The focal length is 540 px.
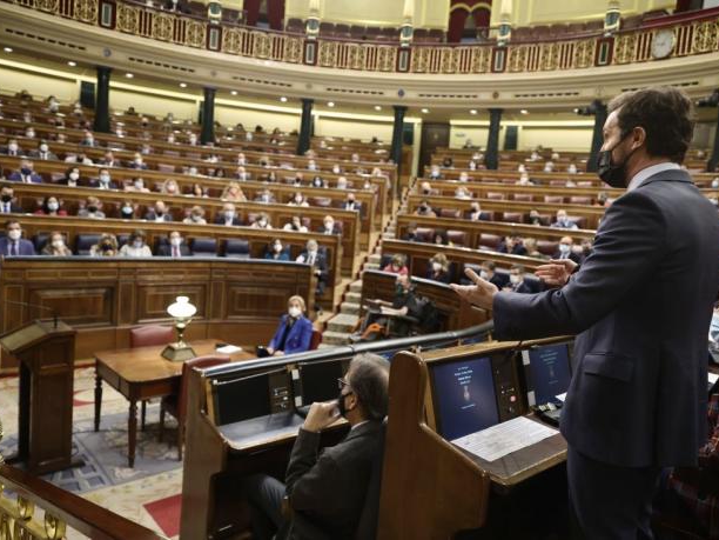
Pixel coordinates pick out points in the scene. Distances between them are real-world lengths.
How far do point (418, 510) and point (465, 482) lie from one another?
185 millimetres

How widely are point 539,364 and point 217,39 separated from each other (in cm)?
1285

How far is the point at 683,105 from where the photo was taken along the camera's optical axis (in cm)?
108

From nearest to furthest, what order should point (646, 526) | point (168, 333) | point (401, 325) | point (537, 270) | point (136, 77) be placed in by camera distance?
1. point (646, 526)
2. point (537, 270)
3. point (168, 333)
4. point (401, 325)
5. point (136, 77)

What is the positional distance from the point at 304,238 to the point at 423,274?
1.68 m

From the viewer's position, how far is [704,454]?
1504 millimetres

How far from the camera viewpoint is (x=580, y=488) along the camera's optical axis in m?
1.11

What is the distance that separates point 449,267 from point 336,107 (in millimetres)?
10498

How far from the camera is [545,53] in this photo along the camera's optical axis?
39.0ft

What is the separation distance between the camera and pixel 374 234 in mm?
9942

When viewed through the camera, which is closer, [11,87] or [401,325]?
[401,325]

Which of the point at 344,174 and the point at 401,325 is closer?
the point at 401,325

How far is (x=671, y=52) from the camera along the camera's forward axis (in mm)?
10207

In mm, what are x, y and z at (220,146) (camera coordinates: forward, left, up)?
(13352, 3422, 3036)

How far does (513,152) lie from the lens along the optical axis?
14303mm

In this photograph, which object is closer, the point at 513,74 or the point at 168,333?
the point at 168,333

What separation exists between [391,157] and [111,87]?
836 cm

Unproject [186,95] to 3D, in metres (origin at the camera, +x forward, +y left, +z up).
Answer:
(16.48, 5.25, 5.27)

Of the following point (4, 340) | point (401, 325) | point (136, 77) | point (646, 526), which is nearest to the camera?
point (646, 526)

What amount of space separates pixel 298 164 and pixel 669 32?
7.80 metres

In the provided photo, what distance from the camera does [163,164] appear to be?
10145 millimetres

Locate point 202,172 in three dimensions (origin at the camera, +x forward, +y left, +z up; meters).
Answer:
(10.47, 3.02, 1.88)

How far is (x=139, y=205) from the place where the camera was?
7.45 meters
